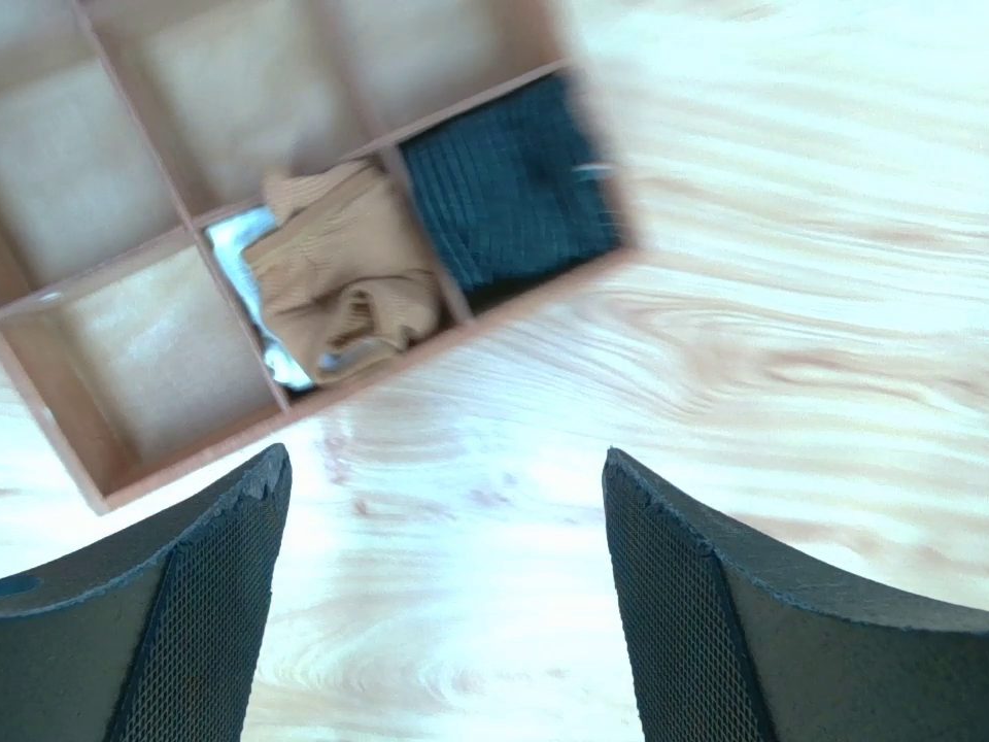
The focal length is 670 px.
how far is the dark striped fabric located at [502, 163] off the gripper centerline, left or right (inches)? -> Best guess: 0.8 in to the right.
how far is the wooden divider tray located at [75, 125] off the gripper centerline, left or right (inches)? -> Best guess: 6.4 in to the left.
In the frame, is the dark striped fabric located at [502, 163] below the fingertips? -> No.
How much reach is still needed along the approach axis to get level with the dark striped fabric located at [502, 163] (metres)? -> The dark striped fabric located at [502, 163]: 0.163 m.
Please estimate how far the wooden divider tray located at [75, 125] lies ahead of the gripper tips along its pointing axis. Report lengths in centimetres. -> 18.5 cm or so.
